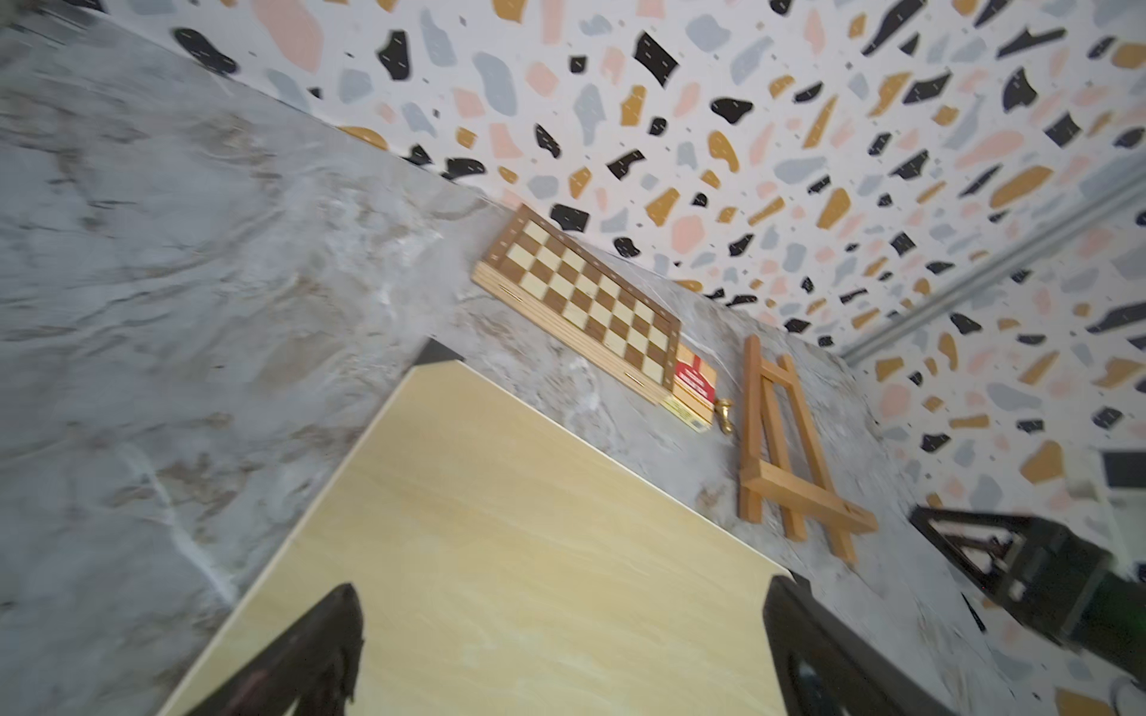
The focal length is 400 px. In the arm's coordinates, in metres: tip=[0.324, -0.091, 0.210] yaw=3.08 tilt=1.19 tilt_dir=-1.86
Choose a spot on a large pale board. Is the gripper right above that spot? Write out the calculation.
Large pale board: at (551, 592)
Going straight down, the gripper lands at: (396, 663)
Error right in the picture: about 0.099 m
Error up in the picture: about 0.043 m
Picture right, in the arm's axes = (cos(yaw), sin(yaw)) = (cos(3.08), sin(3.08)) = (-0.998, 0.062)
Picture up, in the arm's axes = (-sin(yaw), cos(yaw)) = (-0.062, -0.998)
Move = error right * picture right + error up * picture up = 0.099 * (-0.998, 0.062) + 0.043 * (-0.062, -0.998) = (-0.101, -0.037) m
Goal = tip + move = (0.324, -0.091) + (-0.101, -0.037) = (0.223, -0.128) m
Length of the move = sqrt((-0.101)^2 + (-0.037)^2) = 0.108 m
Lined up (within 0.02 m)? 0.108 >= 0.02, so no
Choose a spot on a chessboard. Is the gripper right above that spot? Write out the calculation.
Chessboard: at (539, 269)
Going straight down, the gripper lands at: (396, 663)
Error right in the picture: about 0.056 m
Error up in the picture: about 0.320 m
Picture right, in the arm's axes = (cos(yaw), sin(yaw)) = (cos(3.08), sin(3.08)) = (-0.998, 0.062)
Picture up, in the arm's axes = (-sin(yaw), cos(yaw)) = (-0.062, -0.998)
Move = error right * picture right + error up * picture up = 0.056 * (-0.998, 0.062) + 0.320 * (-0.062, -0.998) = (-0.076, -0.316) m
Goal = tip + move = (0.324, -0.091) + (-0.076, -0.316) = (0.248, -0.407) m
Length of the move = sqrt((-0.076)^2 + (-0.316)^2) = 0.325 m
Lined up (within 0.02 m)? 0.325 >= 0.02, so no
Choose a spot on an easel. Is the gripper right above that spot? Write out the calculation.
Easel: at (770, 481)
Going straight down, the gripper lands at: (396, 663)
Error right in the picture: about 0.326 m
Error up in the picture: about 0.154 m
Picture right, in the arm's axes = (cos(yaw), sin(yaw)) = (cos(3.08), sin(3.08)) = (-0.998, 0.062)
Picture up, in the arm's axes = (-sin(yaw), cos(yaw)) = (-0.062, -0.998)
Move = error right * picture right + error up * picture up = 0.326 * (-0.998, 0.062) + 0.154 * (-0.062, -0.998) = (-0.335, -0.133) m
Goal = tip + move = (0.324, -0.091) + (-0.335, -0.133) = (-0.011, -0.224) m
Length of the move = sqrt((-0.335)^2 + (-0.133)^2) = 0.360 m
Lined up (within 0.02 m)? 0.360 >= 0.02, so no
